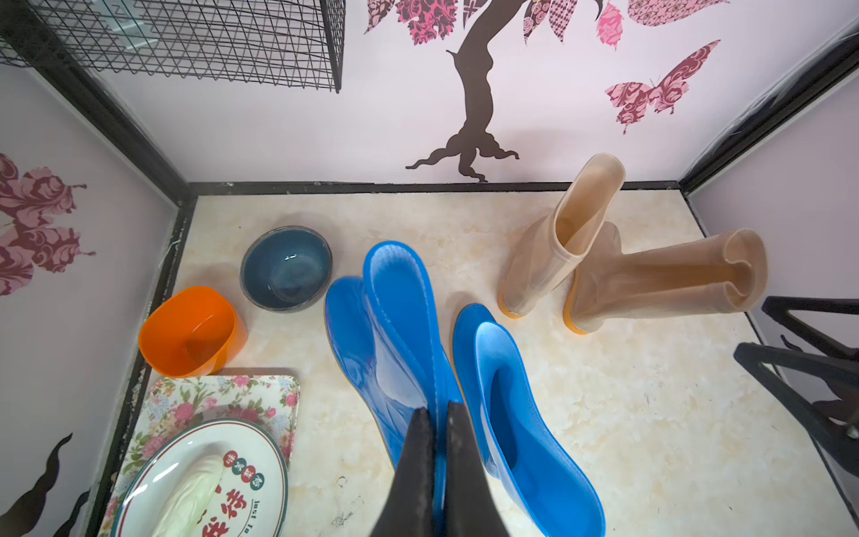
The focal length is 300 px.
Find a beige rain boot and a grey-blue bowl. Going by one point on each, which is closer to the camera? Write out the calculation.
Beige rain boot: at (553, 247), depth: about 33.7 cm
Grey-blue bowl: at (284, 276), depth: about 53.0 cm
Comparison: 33.7 < 53.0
Closer to the camera: beige rain boot
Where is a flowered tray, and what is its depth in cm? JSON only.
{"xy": [261, 399], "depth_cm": 45.9}
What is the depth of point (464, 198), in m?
0.669
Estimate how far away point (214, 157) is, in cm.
57.0
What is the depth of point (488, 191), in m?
0.714
